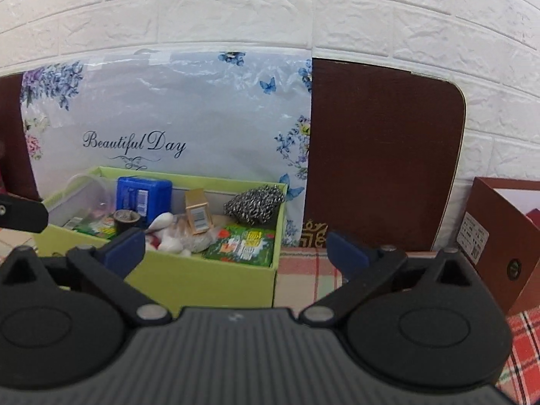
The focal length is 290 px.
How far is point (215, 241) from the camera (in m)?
0.28
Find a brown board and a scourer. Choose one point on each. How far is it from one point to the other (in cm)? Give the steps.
Brown board: at (383, 158), depth ≈ 31.9 cm
Scourer: at (253, 204), depth ≈ 30.8 cm
Gap across the image ≈ 17.0 cm
Depth gap = 31.9 − 30.8 = 1.1 cm
Straight-line distance = √(gap across the image² + depth gap²) = √(17.0² + 1.1²) = 17.0 cm
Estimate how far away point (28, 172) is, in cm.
46.0
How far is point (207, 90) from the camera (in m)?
0.34
